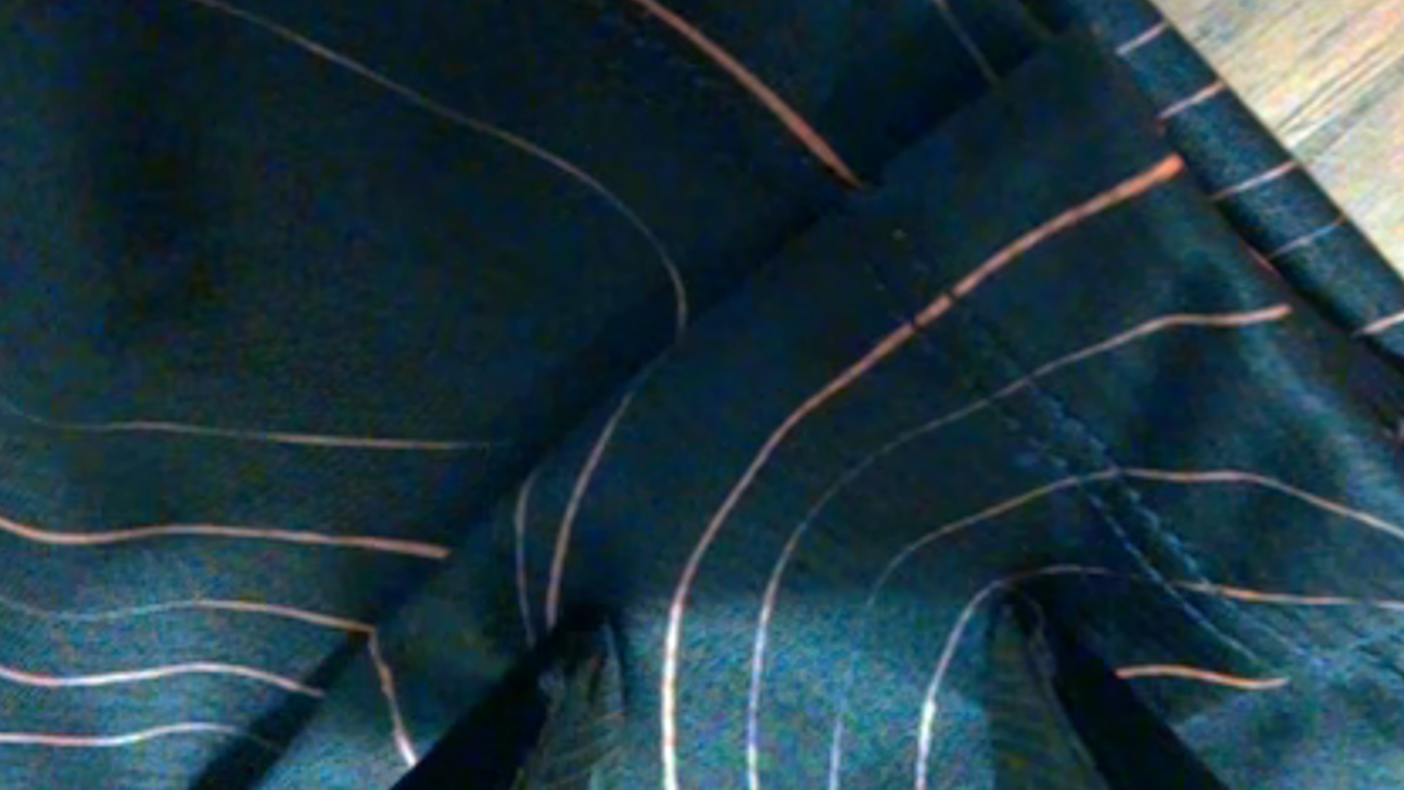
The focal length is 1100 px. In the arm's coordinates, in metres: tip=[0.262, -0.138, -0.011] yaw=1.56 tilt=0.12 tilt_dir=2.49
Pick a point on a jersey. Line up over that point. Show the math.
Jersey: pixel (842, 464)
Where the gripper would land: (790, 648)
Gap right in the picture: about 0.004 m
Gap up in the picture: about 0.019 m
Picture right, in the arm's axes = (cos(yaw), sin(yaw)) = (cos(1.56), sin(1.56)) = (0.011, 1.000)
Picture up, in the arm's axes = (-sin(yaw), cos(yaw)) = (-1.000, 0.011)
Move = gap right * picture right + gap up * picture up = 0.004 * (0.011, 1.000) + 0.019 * (-1.000, 0.011) = (-0.019, 0.004) m
Goal = tip + move = (0.262, -0.138) + (-0.019, 0.004) = (0.243, -0.134) m
Distance to move = sqrt((-0.019)^2 + 0.004^2) = 0.019 m
Lined up already (within 0.02 m)? 0.019 < 0.02, so yes
